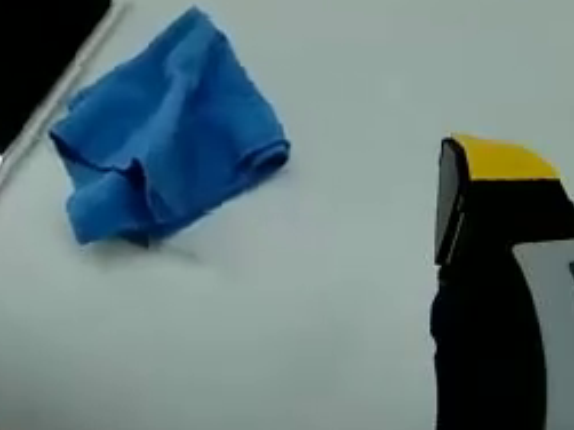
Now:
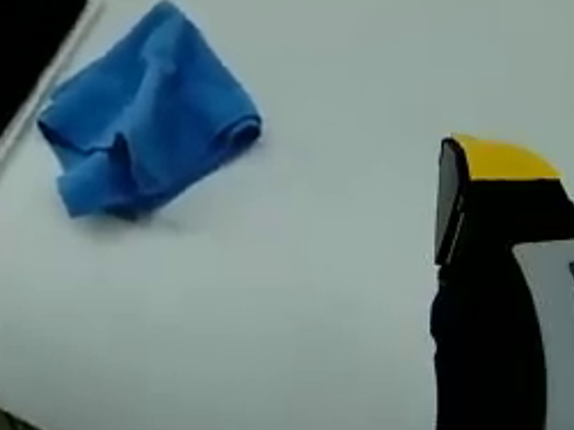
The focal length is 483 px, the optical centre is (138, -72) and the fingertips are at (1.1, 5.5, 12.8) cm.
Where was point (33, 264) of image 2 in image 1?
[37, 284]
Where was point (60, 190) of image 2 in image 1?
[69, 214]
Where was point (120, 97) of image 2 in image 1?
[141, 110]
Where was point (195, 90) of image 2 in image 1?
[221, 108]
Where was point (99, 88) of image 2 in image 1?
[119, 99]
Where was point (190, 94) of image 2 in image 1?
[216, 113]
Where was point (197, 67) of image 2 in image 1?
[224, 83]
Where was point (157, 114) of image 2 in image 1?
[179, 134]
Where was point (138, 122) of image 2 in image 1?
[157, 143]
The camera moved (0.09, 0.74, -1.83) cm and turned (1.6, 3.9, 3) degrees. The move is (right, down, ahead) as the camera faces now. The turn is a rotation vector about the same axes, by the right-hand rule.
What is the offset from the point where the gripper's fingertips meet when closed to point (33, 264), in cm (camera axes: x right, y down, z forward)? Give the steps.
Same point in image 1: (37, 284)
Lens distortion: too large to triangulate
Depth by eye ≈ 16.5 cm
Right of the camera ≈ -4.5 cm
Down from the camera ≈ 14.2 cm
Offset = (right, down, depth) - fingertips = (-4.5, 14.2, 16.5) - (1.1, 5.5, 12.8) = (-5.6, 8.7, 3.7) cm
Between the fingers? no
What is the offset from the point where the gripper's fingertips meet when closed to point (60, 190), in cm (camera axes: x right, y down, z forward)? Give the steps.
Same point in image 1: (69, 214)
Lens distortion: too large to triangulate
Depth by eye ≈ 17.6 cm
Right of the camera ≈ -3.2 cm
Down from the camera ≈ 10.8 cm
Offset = (right, down, depth) - fingertips = (-3.2, 10.8, 17.6) - (1.1, 5.5, 12.8) = (-4.3, 5.3, 4.8) cm
Between the fingers? no
